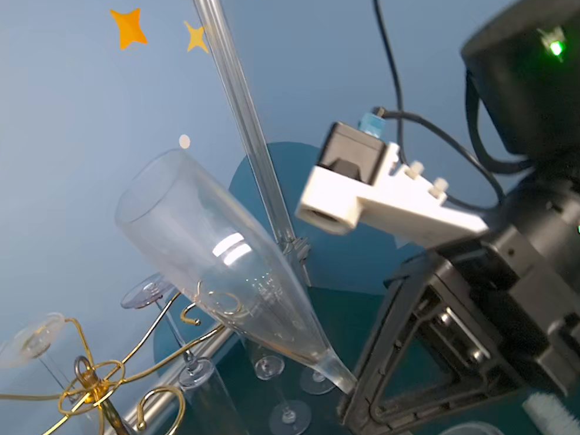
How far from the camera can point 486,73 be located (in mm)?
208

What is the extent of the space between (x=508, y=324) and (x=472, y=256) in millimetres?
30

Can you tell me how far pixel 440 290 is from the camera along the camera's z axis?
185mm

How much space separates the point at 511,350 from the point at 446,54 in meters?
0.530

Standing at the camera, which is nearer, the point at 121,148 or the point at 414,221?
the point at 414,221

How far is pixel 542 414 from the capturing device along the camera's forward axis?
502 millimetres

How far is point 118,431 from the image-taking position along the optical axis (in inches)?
12.31

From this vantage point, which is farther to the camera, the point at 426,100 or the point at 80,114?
the point at 426,100

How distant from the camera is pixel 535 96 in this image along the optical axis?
0.662 feet

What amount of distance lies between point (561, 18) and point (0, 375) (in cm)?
64.6

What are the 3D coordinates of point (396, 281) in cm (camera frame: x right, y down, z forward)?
(5.3, 3.2, 20.9)

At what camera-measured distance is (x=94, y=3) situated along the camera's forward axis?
0.576 metres

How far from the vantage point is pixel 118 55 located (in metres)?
0.610

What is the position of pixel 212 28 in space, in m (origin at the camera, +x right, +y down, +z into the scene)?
(-0.150, -0.327, 0.748)

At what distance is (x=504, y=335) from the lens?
18.4 centimetres

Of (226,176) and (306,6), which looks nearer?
(306,6)

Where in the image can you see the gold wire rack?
[93, 392]

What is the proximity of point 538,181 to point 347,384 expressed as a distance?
135 millimetres
